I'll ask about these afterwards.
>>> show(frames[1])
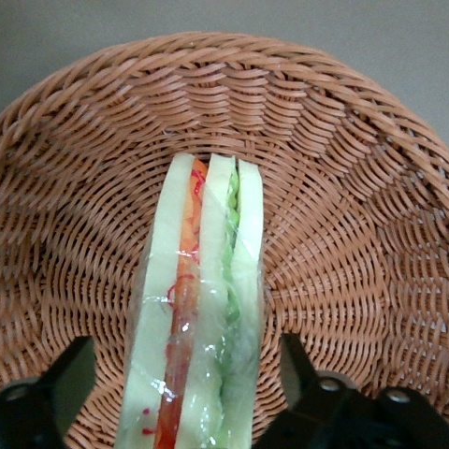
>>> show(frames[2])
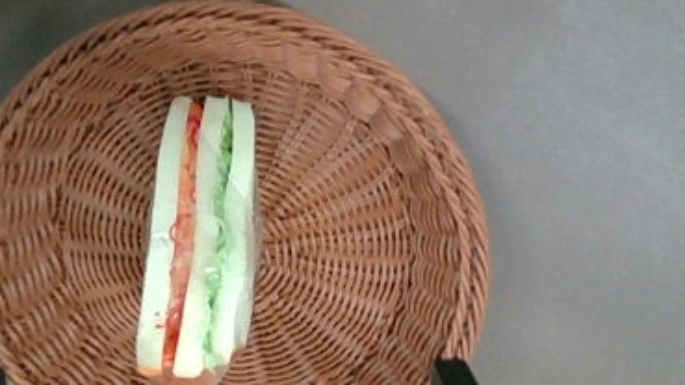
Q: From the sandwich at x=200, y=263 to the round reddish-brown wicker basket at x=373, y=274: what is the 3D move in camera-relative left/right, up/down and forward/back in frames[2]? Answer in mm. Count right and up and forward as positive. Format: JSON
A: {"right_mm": 90, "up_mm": -22, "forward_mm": 84}
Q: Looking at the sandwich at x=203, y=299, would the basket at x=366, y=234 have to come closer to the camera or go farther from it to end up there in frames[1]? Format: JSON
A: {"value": "closer"}
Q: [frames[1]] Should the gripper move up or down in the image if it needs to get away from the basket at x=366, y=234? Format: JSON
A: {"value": "down"}
